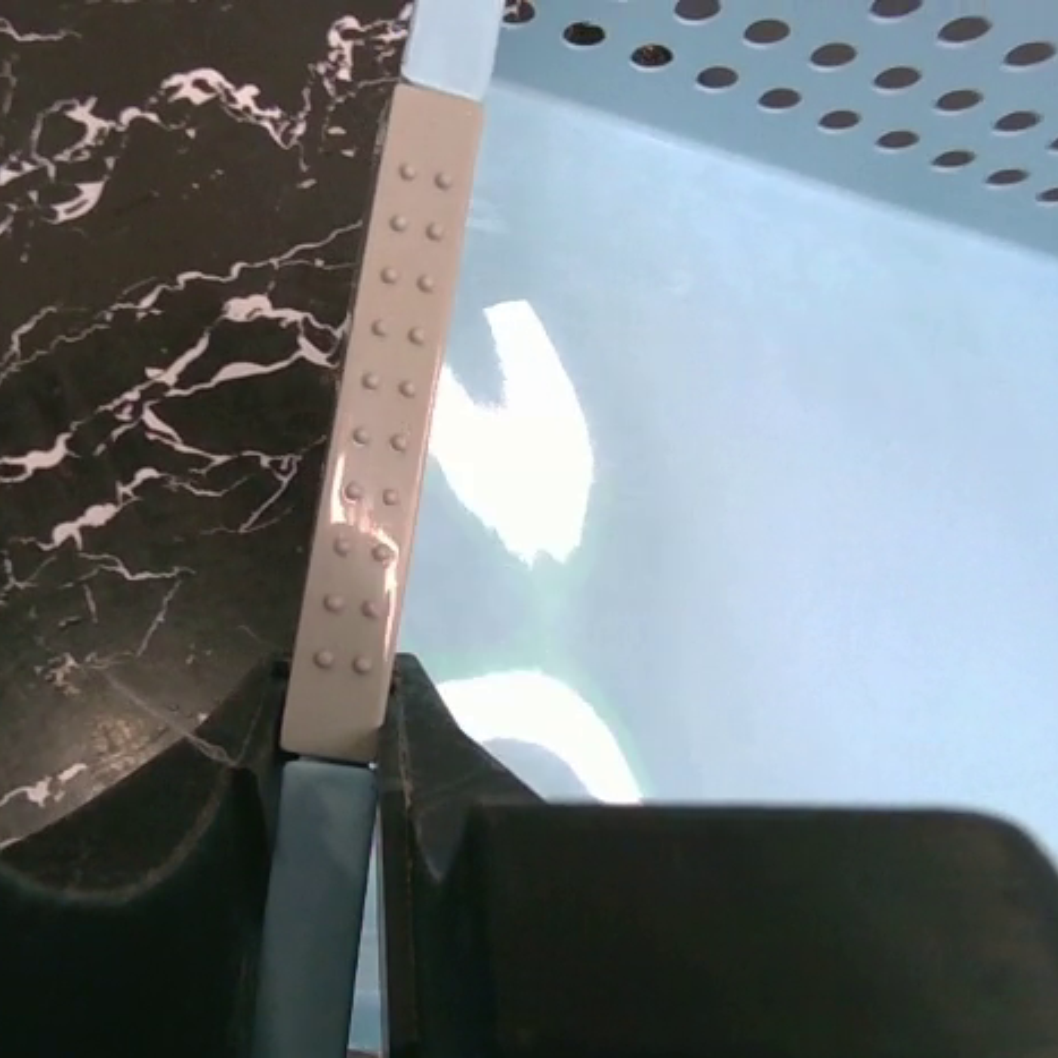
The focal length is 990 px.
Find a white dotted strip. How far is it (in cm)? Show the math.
Pixel: (413, 250)
Edges: (326, 758), (438, 94)
Span in pixels = √((438 - 326)² + (758 - 94)²) = 673 px
Real span ≈ 8.0 cm
Distance from the camera = focal length · real span / span in pixels = 990 · 8.0 / 673 = 11.8 cm
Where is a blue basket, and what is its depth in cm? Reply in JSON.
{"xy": [880, 504], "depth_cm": 21.0}
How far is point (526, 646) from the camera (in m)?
0.187
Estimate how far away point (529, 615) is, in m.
0.188
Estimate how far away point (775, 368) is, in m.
0.206
